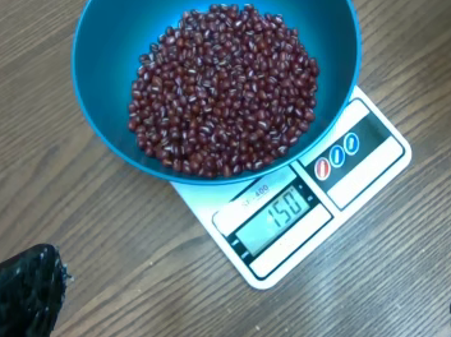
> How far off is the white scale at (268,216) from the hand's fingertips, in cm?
19.9 centimetres.
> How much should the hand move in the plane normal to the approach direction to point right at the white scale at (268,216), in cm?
Right by 0.2 centimetres, then down by 11.5 centimetres.
